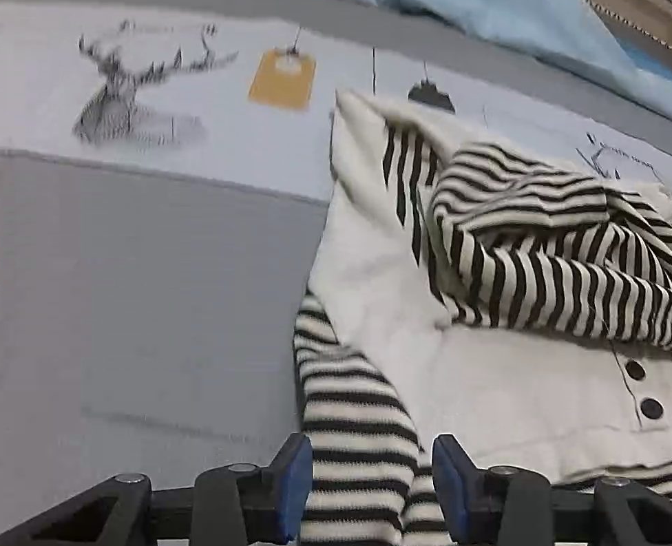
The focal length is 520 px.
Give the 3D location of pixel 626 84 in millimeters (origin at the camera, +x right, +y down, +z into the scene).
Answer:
(522, -362, 786)

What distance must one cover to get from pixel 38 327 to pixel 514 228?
349 millimetres

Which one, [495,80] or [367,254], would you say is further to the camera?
[495,80]

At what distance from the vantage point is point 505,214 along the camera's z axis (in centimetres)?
37.6

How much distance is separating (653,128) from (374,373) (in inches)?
30.69

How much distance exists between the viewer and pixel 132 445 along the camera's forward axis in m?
0.261

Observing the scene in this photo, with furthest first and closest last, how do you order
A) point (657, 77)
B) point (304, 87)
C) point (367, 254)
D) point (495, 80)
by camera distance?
1. point (657, 77)
2. point (495, 80)
3. point (304, 87)
4. point (367, 254)

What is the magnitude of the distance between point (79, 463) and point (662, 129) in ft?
3.160

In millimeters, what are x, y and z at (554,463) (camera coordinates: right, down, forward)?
(137, 118, 284)

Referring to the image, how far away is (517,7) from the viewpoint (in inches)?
29.72

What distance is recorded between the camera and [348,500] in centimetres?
22.5

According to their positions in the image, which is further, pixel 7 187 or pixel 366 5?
pixel 366 5

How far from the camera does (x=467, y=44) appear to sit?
721mm

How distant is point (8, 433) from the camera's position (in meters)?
0.245

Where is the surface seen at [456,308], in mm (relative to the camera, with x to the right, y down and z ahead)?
(83, 24, 346)

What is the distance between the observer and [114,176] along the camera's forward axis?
1.262 ft

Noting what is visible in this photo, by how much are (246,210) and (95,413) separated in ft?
0.632

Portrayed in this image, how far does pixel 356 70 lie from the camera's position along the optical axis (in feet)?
1.884

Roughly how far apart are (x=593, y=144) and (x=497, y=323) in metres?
0.411

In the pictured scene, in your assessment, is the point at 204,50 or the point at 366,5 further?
the point at 366,5

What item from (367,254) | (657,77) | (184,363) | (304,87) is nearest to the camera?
(184,363)

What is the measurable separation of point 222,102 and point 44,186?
0.190 meters

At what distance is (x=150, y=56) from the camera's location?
1.657 feet
